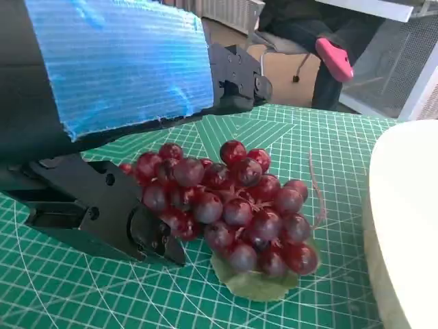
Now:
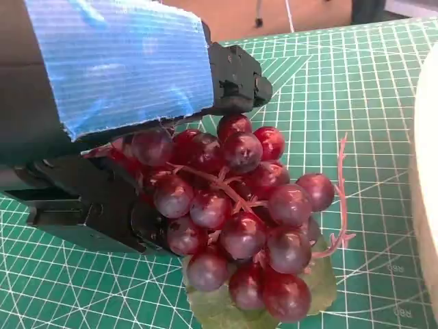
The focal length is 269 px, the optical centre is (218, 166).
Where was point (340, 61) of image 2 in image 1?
[315, 133]
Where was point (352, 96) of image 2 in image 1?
[323, 160]
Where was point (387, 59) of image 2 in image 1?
[347, 139]
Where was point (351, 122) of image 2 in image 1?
[322, 177]
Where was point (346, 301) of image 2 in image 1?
[316, 297]
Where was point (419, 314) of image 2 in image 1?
[363, 308]
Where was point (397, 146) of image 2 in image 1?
[352, 198]
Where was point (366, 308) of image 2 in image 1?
[329, 303]
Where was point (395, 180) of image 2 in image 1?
[350, 221]
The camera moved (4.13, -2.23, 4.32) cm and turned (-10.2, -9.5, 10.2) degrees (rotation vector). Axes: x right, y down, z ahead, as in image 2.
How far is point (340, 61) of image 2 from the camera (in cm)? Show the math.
In image 1: (315, 133)
Lens distortion: small
Without the rotation = (315, 133) rotated by (10.2, 9.5, -10.2) degrees = (362, 55)
Disparity in x = 362 − 340 = 22 px
Pixels from centre = 362 − 218 = 144 px
Depth = (focal length × move right − pixels from centre × move ahead) / disparity = (269 × 4.13 − 144 × 4.32) / 22 = (1110.97 − 622.08) / 22 = 488.89 / 22 = 22.2 cm
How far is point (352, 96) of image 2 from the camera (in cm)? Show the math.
In image 1: (323, 160)
Lens distortion: small
Without the rotation = (323, 160) rotated by (10.2, 9.5, -10.2) degrees = (375, 84)
Disparity in x = 375 − 352 = 23 px
Pixels from centre = 375 − 218 = 157 px
Depth = (focal length × move right − pixels from centre × move ahead) / disparity = (269 × 4.13 − 157 × 4.32) / 23 = (1110.97 − 678.24) / 23 = 432.73 / 23 = 18.8 cm
